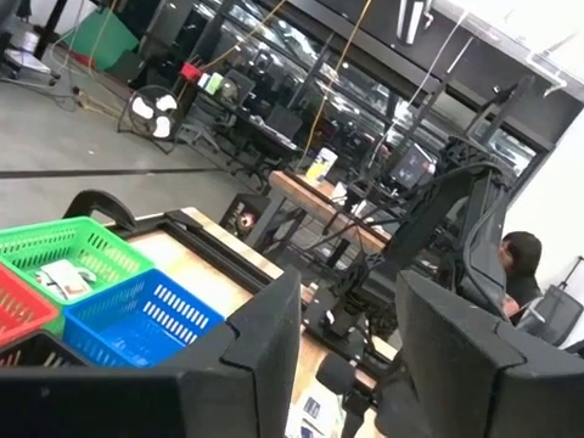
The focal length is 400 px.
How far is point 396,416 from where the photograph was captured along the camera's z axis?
376 millimetres

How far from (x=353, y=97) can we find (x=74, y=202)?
3.600 meters

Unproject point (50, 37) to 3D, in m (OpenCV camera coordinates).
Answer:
(-2.255, -1.704, 3.814)

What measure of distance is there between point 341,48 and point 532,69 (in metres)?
1.798

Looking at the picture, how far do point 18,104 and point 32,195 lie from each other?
1.454m

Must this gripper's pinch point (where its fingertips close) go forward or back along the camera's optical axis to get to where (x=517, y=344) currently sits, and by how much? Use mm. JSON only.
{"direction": "back", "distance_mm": 45}

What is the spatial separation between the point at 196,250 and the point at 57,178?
2.180 m

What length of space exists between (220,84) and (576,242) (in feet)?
11.800

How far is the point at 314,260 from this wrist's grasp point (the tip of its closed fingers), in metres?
2.919

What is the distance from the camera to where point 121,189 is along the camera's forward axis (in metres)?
2.863

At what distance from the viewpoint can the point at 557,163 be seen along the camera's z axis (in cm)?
344.2

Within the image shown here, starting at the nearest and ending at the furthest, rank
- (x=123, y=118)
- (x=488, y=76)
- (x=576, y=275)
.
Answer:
(x=576, y=275), (x=488, y=76), (x=123, y=118)

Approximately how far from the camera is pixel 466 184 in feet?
1.866

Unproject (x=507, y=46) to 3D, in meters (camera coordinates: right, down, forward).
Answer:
(1.996, -1.592, 3.516)

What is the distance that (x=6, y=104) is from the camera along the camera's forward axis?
119.50 inches

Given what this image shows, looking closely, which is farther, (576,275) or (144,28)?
(144,28)

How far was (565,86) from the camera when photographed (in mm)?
3459

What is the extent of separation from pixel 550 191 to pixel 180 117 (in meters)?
3.626

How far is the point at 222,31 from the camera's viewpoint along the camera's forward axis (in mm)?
4243

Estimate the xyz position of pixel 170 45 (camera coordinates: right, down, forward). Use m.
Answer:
(-1.334, -1.922, 4.452)

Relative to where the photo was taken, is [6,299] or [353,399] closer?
[6,299]

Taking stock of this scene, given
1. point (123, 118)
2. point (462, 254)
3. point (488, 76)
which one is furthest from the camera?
point (123, 118)

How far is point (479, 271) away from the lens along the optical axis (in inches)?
16.64

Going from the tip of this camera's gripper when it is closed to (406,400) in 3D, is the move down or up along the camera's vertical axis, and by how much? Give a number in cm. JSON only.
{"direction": "down", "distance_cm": 16.8}

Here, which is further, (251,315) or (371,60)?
(371,60)

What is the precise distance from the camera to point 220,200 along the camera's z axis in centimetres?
389.7

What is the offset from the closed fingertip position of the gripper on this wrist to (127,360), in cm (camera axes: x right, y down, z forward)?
(-15.8, 10.2, 23.6)
